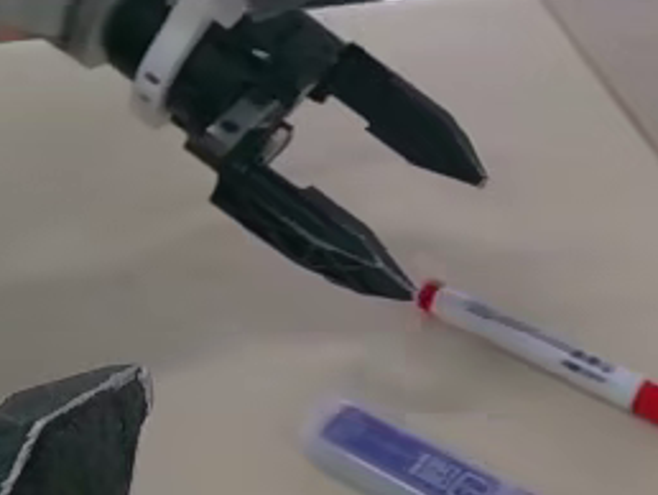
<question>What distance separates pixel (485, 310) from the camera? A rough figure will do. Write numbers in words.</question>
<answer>thirty-nine centimetres</answer>
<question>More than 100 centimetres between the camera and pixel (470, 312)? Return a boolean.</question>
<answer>false</answer>
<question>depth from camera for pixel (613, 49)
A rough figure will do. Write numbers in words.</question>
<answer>fifty-nine centimetres</answer>
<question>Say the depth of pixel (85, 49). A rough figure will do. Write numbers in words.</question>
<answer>thirty-seven centimetres</answer>
